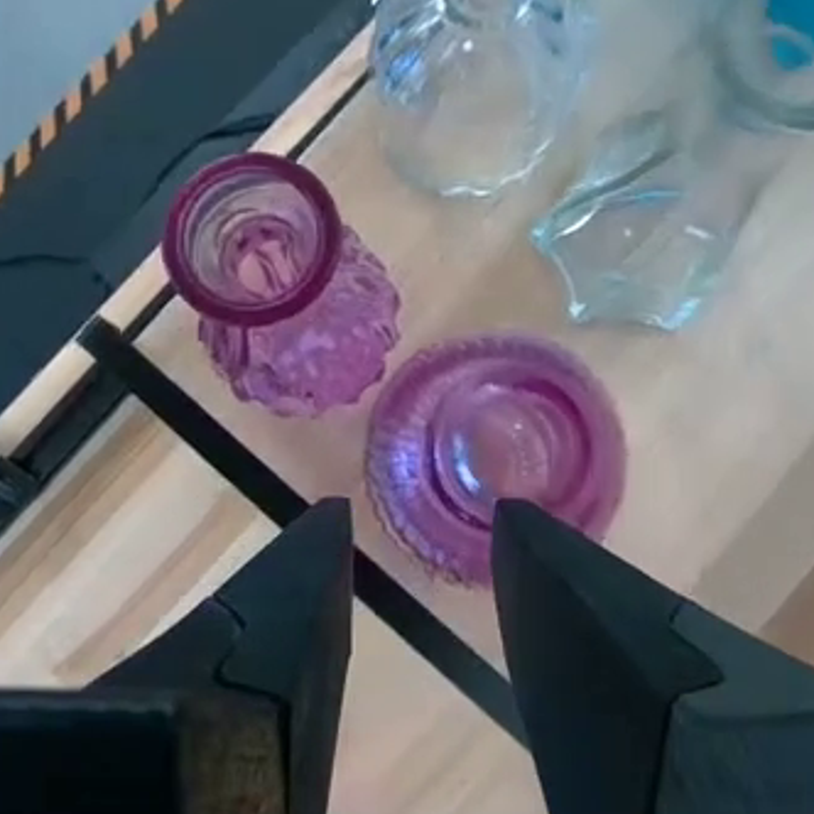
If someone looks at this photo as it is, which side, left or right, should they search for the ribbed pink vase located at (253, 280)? left
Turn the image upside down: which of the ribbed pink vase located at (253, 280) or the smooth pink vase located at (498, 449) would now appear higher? the smooth pink vase
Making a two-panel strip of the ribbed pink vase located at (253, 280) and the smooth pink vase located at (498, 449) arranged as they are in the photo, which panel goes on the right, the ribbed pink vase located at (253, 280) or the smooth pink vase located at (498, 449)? the smooth pink vase
